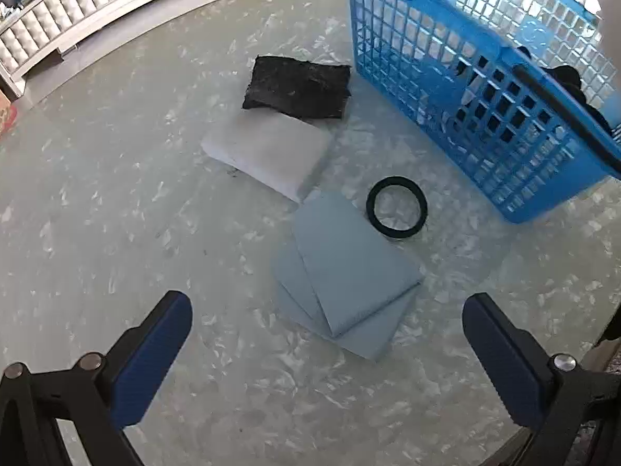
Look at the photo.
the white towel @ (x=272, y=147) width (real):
5.3 centimeters
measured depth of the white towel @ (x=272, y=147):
22.7 centimeters
